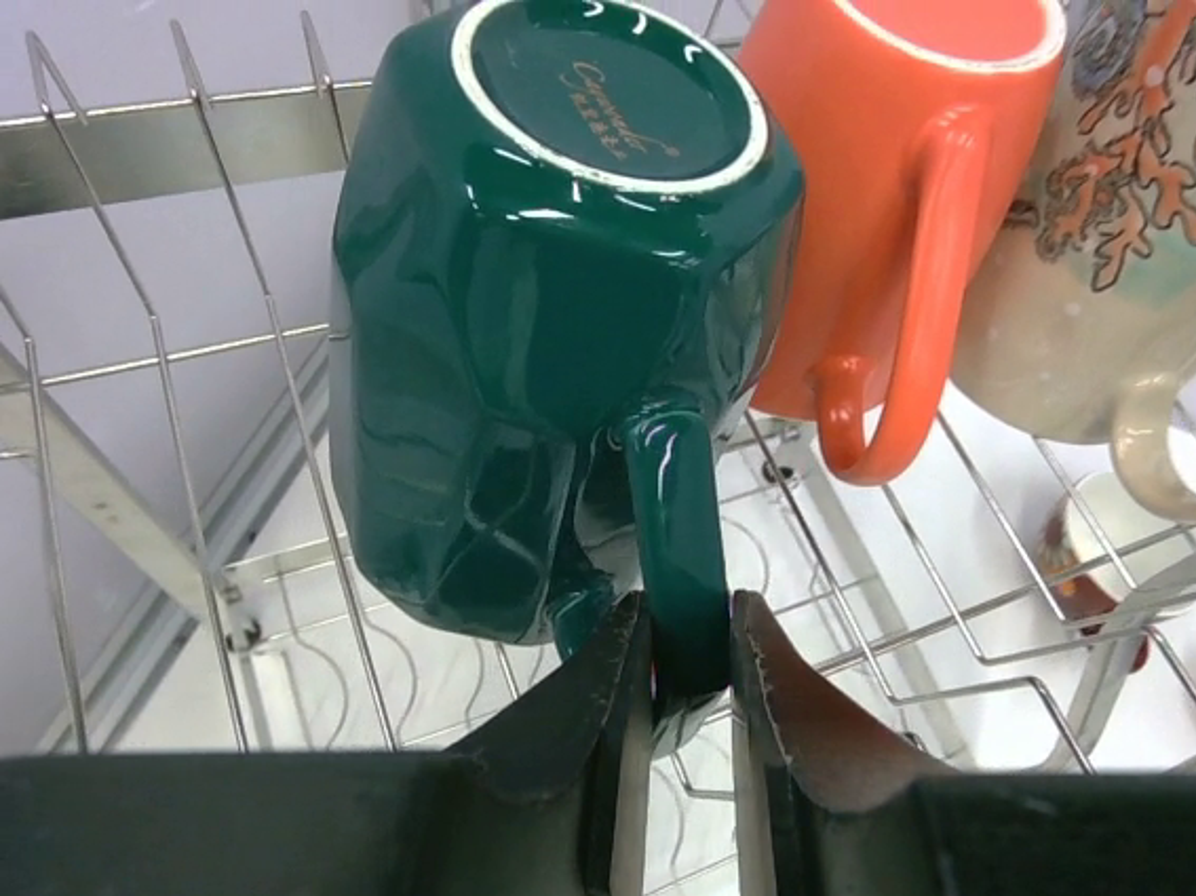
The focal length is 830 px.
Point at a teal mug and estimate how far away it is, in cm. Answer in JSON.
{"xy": [564, 232], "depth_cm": 10.9}
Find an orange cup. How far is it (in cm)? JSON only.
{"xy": [912, 104], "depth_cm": 15.9}
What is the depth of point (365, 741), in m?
0.46
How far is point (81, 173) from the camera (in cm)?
21.3
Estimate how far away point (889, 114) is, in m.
0.16
